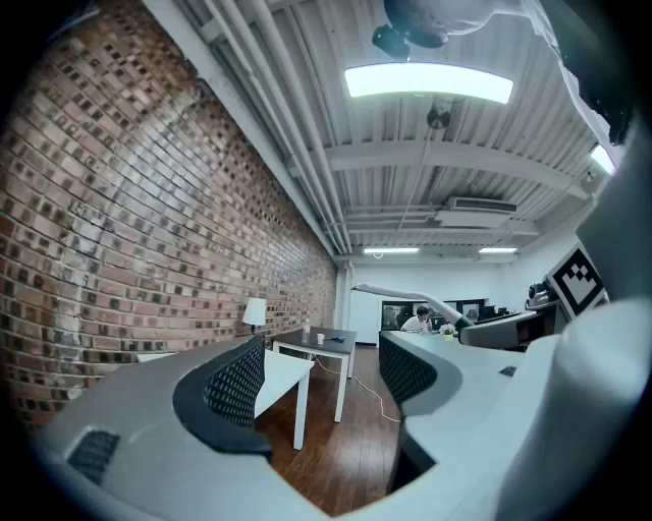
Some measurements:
deeper of the spot at pixel [270, 252] and the spot at pixel [432, 235]: the spot at pixel [432, 235]
depth of the spot at pixel [203, 340]: 0.74 metres
the spot at pixel [328, 127] z distance from camera: 1.44 metres
